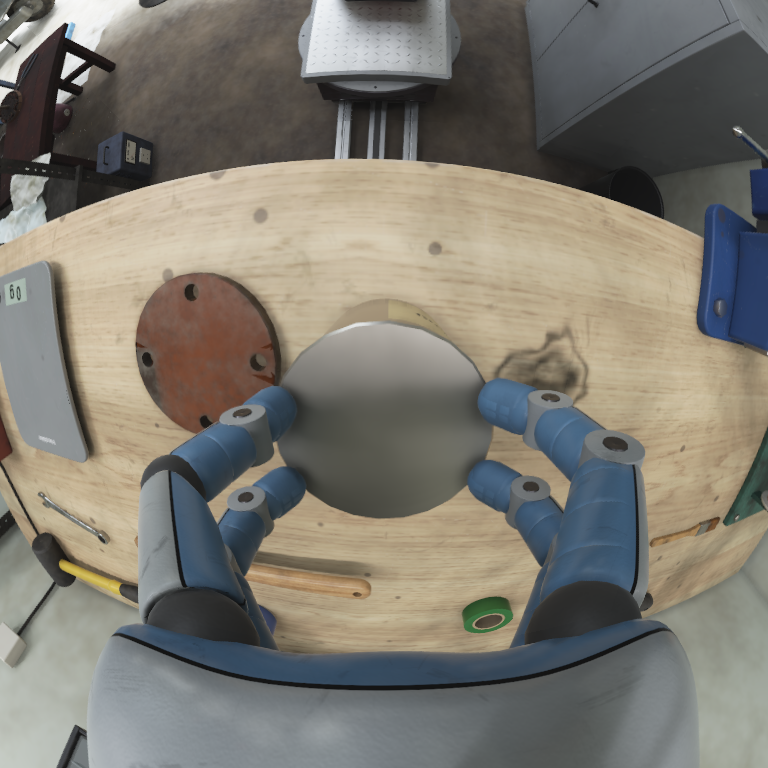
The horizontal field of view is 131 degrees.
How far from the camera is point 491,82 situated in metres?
0.803

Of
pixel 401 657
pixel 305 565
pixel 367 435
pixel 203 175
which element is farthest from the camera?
pixel 305 565

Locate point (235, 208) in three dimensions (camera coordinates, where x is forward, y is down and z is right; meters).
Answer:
(0.197, -0.123, -0.104)

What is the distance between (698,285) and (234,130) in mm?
1341

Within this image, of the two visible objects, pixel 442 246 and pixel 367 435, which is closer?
pixel 367 435

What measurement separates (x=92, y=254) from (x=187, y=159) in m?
1.114

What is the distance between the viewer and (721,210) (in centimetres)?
16.2

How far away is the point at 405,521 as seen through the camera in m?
0.285

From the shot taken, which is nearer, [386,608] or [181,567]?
[181,567]

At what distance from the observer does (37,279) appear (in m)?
0.189

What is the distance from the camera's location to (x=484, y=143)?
896mm

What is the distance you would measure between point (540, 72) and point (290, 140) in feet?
2.989

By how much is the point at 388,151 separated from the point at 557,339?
101.4 centimetres

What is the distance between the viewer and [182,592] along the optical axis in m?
0.038

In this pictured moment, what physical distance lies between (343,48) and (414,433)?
3.363 feet

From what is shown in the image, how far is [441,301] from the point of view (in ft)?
0.718

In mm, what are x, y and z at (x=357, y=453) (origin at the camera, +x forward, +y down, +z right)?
(139, 29, -11)

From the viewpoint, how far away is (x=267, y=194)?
194mm

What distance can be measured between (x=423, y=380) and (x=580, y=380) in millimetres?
179

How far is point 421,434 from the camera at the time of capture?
5.33 inches

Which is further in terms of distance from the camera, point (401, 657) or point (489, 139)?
point (489, 139)

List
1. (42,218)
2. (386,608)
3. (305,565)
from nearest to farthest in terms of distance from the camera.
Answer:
(305,565) → (386,608) → (42,218)

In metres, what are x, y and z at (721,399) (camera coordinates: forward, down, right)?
(0.240, 0.017, 0.379)
